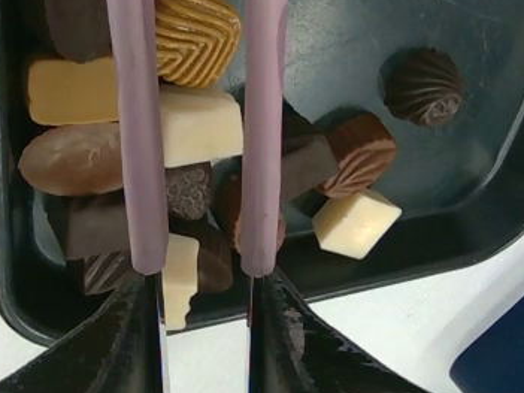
- Suppose the ribbed dark round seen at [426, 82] and a cup placed at the exact middle of the image trade positions. Which way does the ribbed dark round travel, left or right?
= left
- Suppose the image were accidentally flipped left-to-right. On which side of centre would the ribbed dark round then be, left or right?
= left
